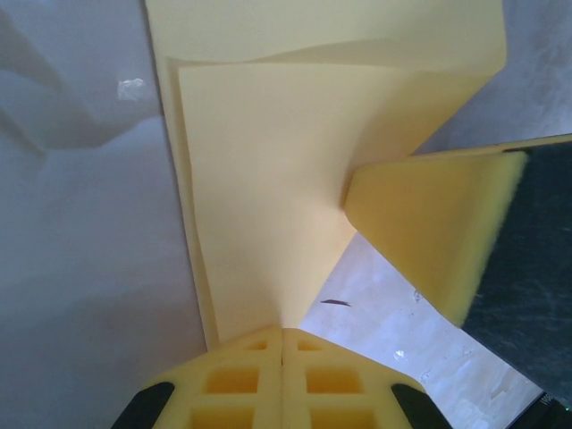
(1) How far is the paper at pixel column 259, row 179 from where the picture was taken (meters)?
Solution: Maybe 0.080m.
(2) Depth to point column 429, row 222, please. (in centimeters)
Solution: Looks like 6.6cm.
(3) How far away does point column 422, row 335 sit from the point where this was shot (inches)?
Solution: Its depth is about 5.9in.
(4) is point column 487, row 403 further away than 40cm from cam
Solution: No
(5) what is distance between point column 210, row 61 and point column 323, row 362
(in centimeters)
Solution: They're about 6.4cm apart.
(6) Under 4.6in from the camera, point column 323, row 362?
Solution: Yes
